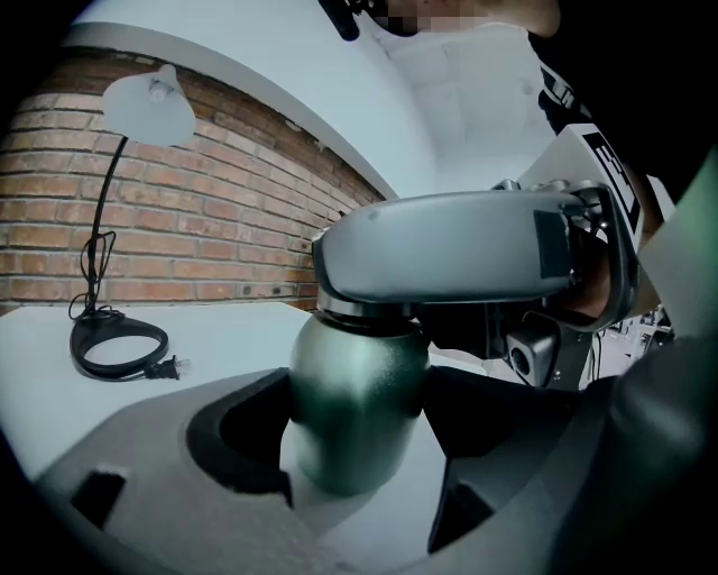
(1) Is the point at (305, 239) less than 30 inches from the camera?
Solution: yes
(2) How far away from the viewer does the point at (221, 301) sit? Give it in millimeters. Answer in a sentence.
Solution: The distance between the lens and the point at (221, 301) is 421 millimeters.
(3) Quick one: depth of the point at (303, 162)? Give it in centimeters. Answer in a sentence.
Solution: Seen from the camera, the point at (303, 162) lies at a depth of 58 centimeters.
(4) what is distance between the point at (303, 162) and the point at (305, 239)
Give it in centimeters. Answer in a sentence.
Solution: Measured in 3D, the distance from the point at (303, 162) to the point at (305, 239) is 33 centimeters.
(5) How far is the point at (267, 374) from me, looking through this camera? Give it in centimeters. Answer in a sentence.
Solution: Relative to the camera, the point at (267, 374) sits at a depth of 9 centimeters.
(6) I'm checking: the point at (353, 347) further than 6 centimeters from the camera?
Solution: yes
